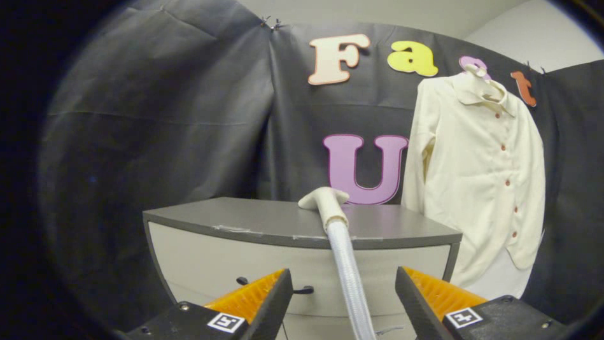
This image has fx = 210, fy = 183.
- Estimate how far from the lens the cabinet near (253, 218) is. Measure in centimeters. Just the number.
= 34.9
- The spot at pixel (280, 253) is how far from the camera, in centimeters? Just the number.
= 25.3
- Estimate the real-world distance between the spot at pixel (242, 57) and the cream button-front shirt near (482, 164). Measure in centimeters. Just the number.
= 87.2
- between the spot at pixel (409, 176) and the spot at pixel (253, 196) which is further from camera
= spot at pixel (253, 196)
